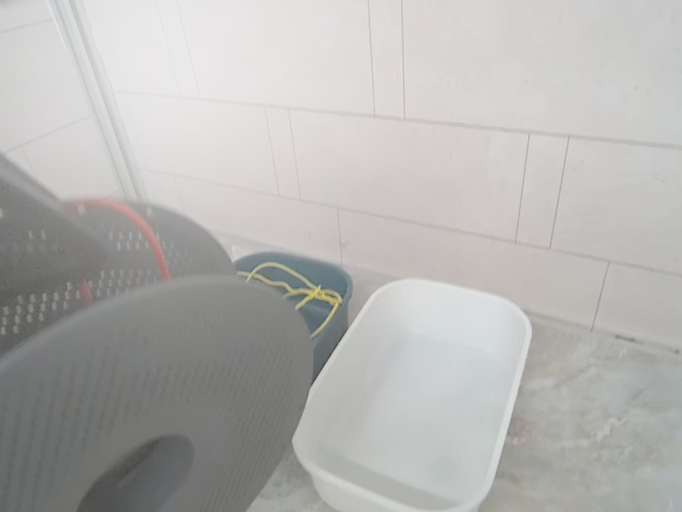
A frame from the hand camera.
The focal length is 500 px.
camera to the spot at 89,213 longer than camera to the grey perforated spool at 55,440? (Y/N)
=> Y
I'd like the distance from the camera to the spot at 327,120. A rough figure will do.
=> Approximately 62cm
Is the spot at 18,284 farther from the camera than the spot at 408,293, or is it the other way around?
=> The spot at 408,293
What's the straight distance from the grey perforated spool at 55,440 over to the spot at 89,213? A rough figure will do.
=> Approximately 8cm
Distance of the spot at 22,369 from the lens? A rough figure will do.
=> Approximately 14cm
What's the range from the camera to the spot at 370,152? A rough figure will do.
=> Approximately 61cm
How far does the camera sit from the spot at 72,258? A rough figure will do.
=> Approximately 20cm
